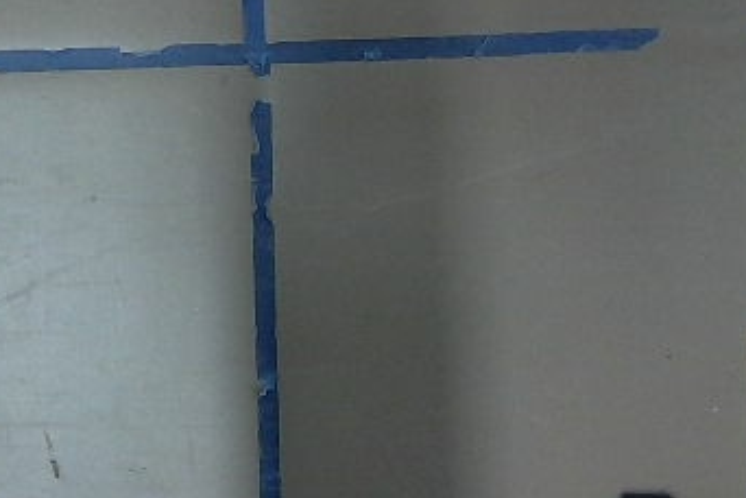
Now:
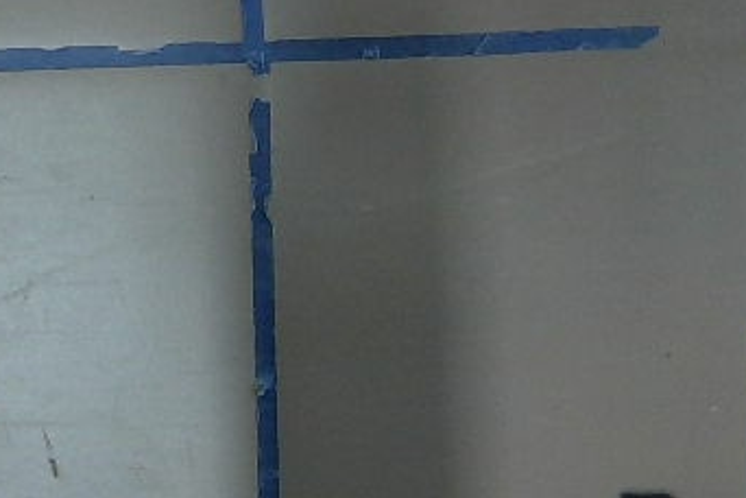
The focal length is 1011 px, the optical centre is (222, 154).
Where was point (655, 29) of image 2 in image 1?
[655, 31]
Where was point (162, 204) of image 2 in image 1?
[163, 205]
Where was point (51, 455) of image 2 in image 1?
[52, 456]
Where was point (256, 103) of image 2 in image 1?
[257, 105]
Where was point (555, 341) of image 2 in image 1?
[555, 343]
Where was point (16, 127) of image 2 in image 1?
[18, 129]
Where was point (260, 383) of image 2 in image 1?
[262, 384]
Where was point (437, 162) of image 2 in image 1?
[438, 164]
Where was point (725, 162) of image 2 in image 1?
[725, 164]
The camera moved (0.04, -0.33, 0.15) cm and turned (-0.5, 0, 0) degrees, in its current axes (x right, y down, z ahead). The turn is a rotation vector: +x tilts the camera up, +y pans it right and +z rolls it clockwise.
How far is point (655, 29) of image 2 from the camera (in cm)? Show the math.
Match in image 1: (655, 31)
Lens distortion: small
With the camera's turn undone = (655, 31) rotated by (0.5, 0, 0) degrees = (655, 22)
Disparity in y = 22 - 29 = -7 px, too small to triangulate
Depth by eye ~ 46.7 cm
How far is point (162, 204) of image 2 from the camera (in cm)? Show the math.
Match in image 1: (163, 205)
Lens distortion: small
With the camera's turn undone = (163, 205) rotated by (0.5, 0, 0) degrees = (163, 196)
Disparity in y = 196 - 204 = -8 px, too small to triangulate
Depth by eye ~ 47.2 cm
